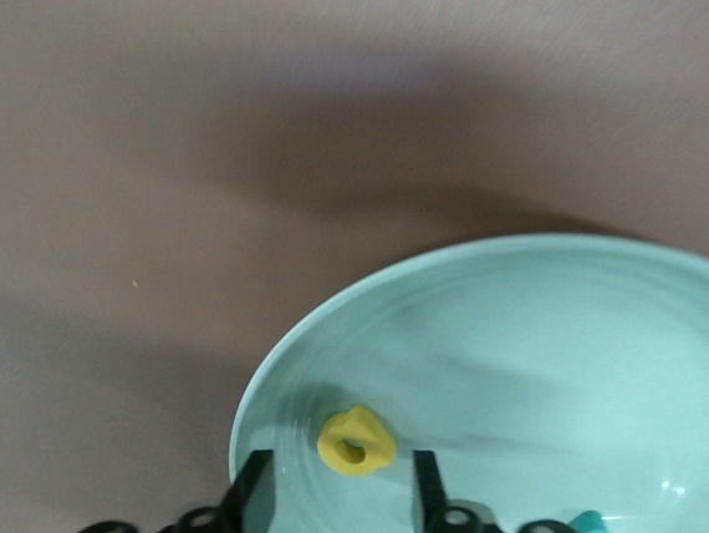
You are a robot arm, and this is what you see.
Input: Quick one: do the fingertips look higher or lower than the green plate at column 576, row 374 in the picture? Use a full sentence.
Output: In the picture, the fingertips appear lower than the green plate at column 576, row 374.
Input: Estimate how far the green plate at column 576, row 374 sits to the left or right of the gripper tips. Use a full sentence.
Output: The side offset from the fingertips to the green plate at column 576, row 374 works out to 8 centimetres right.
